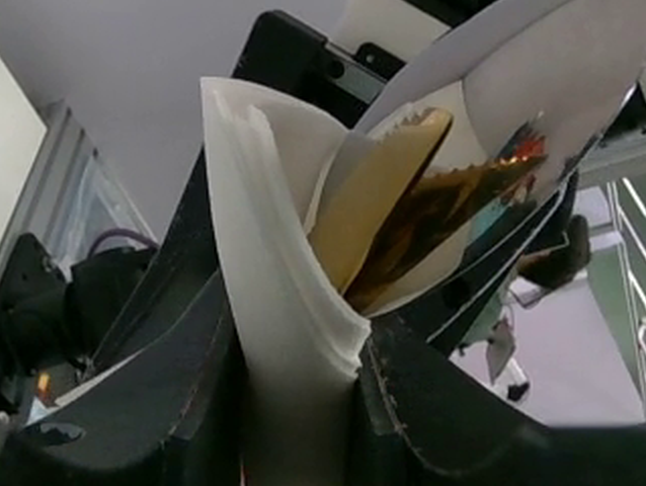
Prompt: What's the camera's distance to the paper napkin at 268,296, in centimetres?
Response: That's 10.0 cm.

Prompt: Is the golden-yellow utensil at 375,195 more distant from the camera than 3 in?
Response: yep

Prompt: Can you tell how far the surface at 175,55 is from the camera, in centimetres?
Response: It's roughly 81.8 cm from the lens.

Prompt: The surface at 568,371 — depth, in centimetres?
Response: Roughly 391.0 cm from the viewpoint.

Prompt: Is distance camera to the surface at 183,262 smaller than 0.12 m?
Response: nope

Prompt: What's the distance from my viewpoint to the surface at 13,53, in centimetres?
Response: Maybe 80.3 cm.

